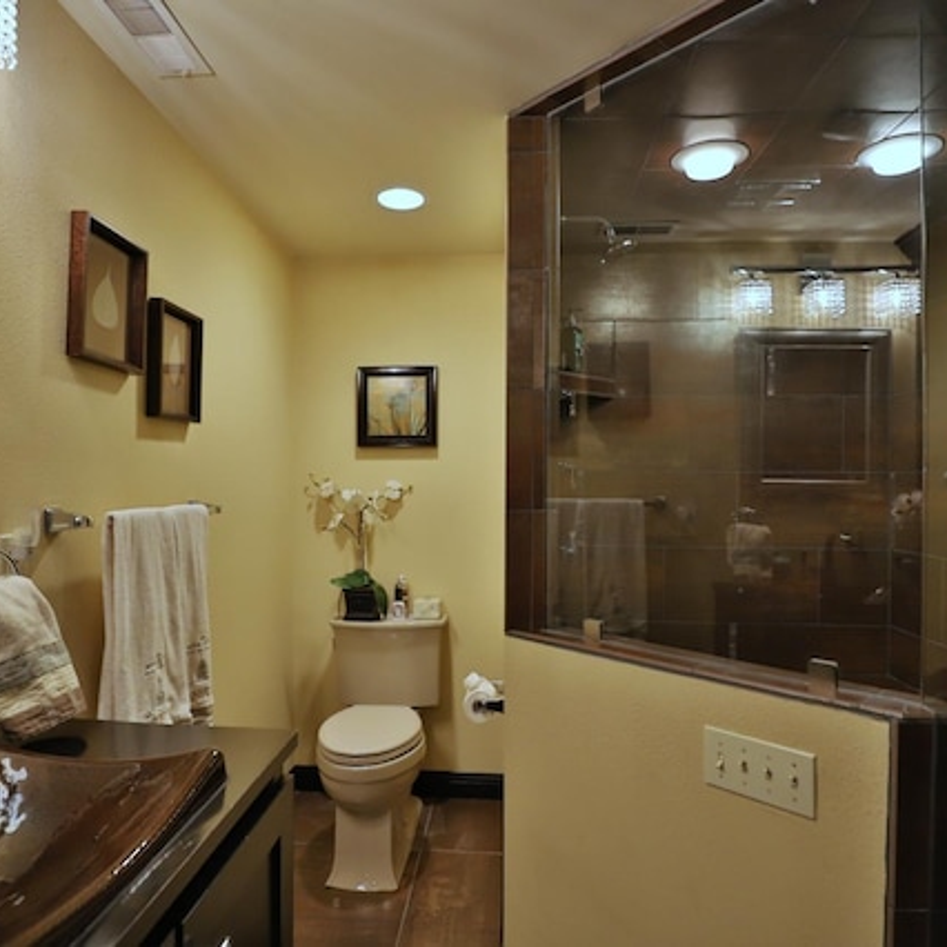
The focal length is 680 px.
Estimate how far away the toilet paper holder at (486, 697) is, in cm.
201.6
